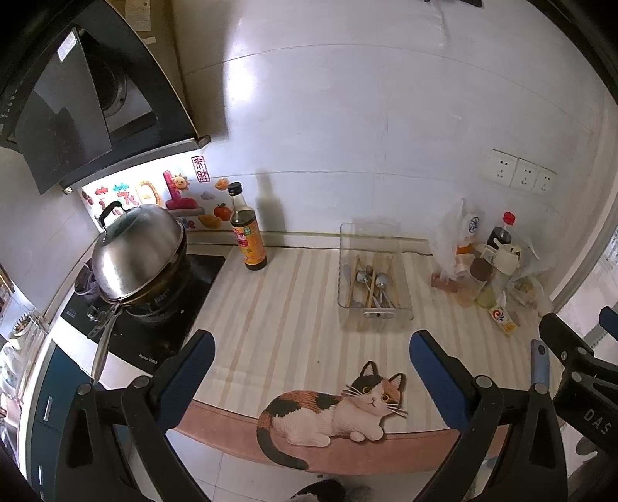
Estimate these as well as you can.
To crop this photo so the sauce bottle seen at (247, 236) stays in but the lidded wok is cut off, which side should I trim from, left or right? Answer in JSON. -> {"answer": "left"}
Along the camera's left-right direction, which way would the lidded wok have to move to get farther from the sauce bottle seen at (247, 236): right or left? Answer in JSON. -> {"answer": "left"}
